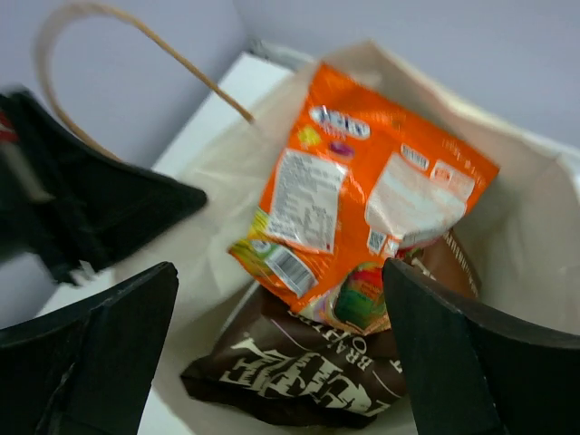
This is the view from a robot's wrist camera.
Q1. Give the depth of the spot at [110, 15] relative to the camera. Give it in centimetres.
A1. 47.7 cm.

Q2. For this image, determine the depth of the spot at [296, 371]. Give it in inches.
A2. 9.4 in.

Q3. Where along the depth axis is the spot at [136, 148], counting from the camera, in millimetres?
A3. 611 mm.

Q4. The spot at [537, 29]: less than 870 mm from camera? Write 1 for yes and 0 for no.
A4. 1

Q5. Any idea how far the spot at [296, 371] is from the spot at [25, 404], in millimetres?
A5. 193 mm.

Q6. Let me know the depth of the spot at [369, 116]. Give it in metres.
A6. 0.229 m.

